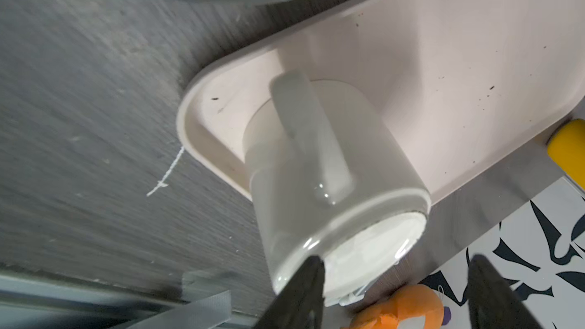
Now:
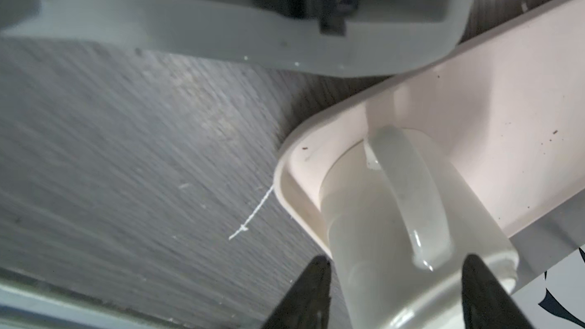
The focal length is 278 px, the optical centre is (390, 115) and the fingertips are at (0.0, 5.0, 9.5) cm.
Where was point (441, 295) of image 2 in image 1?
[344, 225]
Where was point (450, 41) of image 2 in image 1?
out of view
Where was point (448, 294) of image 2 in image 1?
[351, 223]
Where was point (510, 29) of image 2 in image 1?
out of view
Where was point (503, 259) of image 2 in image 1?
[410, 195]
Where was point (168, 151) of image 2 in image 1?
[44, 99]
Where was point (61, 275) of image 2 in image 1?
out of view
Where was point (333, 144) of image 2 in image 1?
[248, 94]
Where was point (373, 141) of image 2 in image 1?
[272, 87]
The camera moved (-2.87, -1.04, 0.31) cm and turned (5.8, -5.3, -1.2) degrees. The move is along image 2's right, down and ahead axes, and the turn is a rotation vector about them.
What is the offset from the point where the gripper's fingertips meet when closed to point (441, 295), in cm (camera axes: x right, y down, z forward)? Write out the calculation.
Match in image 1: (344, 225)
Lens distortion: small
Corrected for the turn = (344, 225) rotated by (-5.8, 5.3, 1.2) degrees = (366, 257)
Parallax in x = 366 − 441 = -75 px
Pixels from centre = 366 − 390 = -24 px
Depth = (focal length × move right − pixels from centre × move ahead) / parallax = (278 × (-2.87) − (-24) × 0.31) / (-75) = (-797.86 − (-7.44)) / (-75) = -790.42 / (-75) = 10.5 cm
Right of the camera ≈ 1.9 cm
Down from the camera ≈ 6.4 cm
Offset = (right, down, depth) − fingertips = (1.9, 6.4, 10.5) − (0.0, 5.0, 9.5) = (1.9, 1.4, 1.0) cm
Is that point where the fingertips would close? maybe
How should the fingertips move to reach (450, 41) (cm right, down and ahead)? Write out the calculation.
Match in image 1: out of view, so can't triangulate
Depth by eye ≈ 7.8 cm
Right of the camera ≈ 1.7 cm
Down from the camera ≈ -1.9 cm
Offset = (right, down, depth) − fingertips = (1.7, -1.9, 7.8) − (0.0, 5.0, 9.5) = (1.7, -6.9, -1.7) cm
Is that point where the fingertips would close? no
